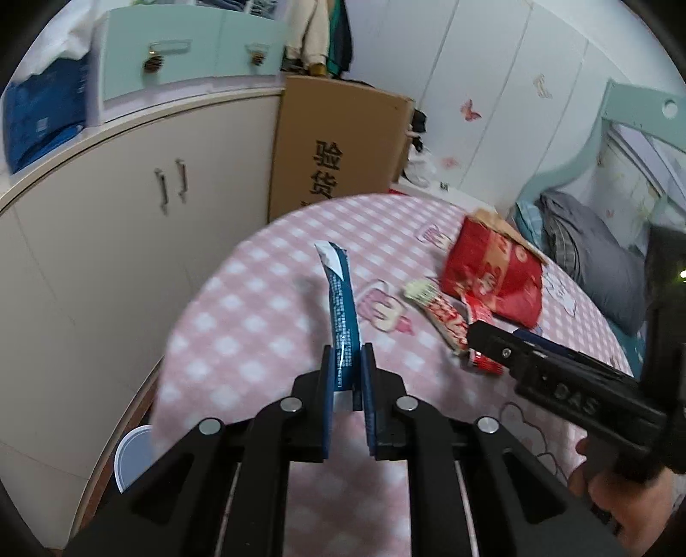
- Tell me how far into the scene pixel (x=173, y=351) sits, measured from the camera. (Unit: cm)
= 13.3
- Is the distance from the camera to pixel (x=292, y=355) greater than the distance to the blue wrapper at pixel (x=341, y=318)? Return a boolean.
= True
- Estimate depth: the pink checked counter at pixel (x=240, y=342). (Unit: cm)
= 15.0
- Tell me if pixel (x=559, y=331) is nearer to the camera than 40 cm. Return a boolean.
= True
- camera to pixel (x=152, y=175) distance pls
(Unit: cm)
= 43.9
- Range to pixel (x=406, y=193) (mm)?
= 1241
